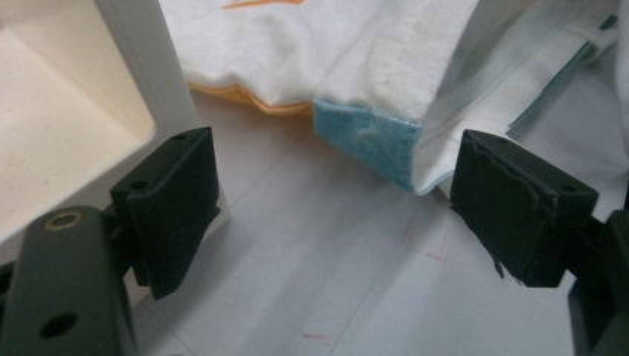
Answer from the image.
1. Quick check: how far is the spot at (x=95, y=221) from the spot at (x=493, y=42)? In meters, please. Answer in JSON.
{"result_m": 0.293}
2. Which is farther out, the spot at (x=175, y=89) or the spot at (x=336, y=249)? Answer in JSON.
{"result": "spot at (x=336, y=249)"}
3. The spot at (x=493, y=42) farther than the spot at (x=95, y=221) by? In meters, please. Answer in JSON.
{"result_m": 0.187}
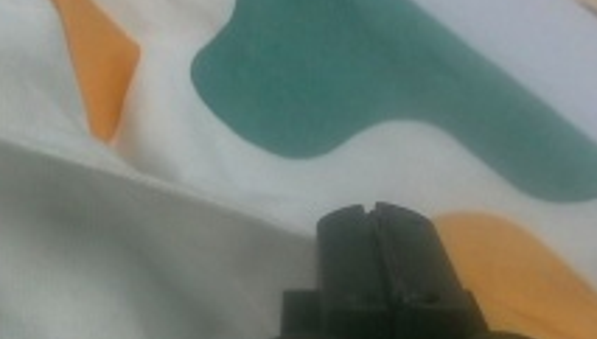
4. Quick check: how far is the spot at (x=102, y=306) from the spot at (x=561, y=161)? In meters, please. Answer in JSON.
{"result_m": 0.129}
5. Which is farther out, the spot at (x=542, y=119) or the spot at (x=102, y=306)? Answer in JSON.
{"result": "spot at (x=542, y=119)"}
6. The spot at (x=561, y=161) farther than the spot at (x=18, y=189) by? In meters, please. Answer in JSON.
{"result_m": 0.033}
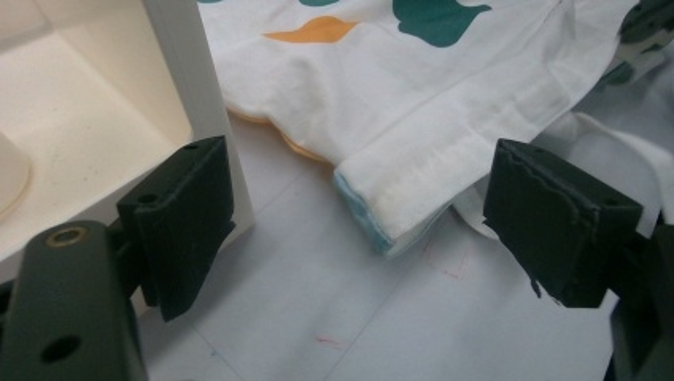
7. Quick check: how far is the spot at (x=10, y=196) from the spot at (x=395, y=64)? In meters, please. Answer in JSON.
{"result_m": 0.252}
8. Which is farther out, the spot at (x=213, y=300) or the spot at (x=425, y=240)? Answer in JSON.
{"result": "spot at (x=425, y=240)"}
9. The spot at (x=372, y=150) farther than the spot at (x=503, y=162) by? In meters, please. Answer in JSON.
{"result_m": 0.103}
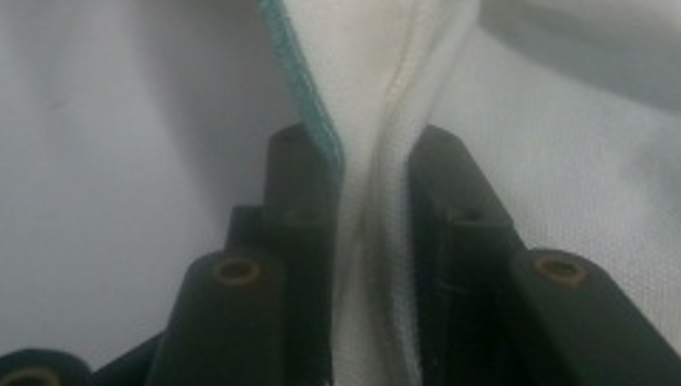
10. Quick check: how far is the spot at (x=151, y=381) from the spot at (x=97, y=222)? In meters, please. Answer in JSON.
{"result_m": 0.098}
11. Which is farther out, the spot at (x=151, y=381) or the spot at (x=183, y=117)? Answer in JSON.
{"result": "spot at (x=183, y=117)"}
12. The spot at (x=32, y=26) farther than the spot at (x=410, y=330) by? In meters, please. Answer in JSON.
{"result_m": 0.069}
